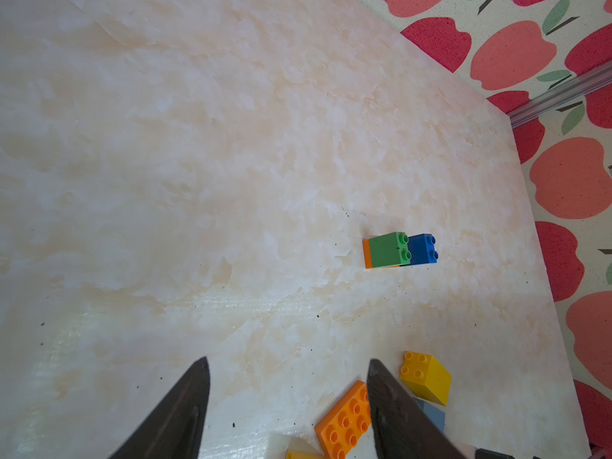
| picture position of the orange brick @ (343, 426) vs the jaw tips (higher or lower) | Lower. |
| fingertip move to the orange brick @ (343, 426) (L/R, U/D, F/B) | Right 5 cm, down 16 cm, forward 6 cm. |
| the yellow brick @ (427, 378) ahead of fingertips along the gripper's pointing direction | 11 cm. |
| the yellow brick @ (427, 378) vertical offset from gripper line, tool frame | Down 17 cm. |
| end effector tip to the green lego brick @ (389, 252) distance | 21 cm. |
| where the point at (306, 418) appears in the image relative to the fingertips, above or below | Below. |
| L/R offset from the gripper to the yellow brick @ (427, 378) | Right 14 cm. |
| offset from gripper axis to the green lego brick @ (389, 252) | Right 11 cm, down 6 cm. |
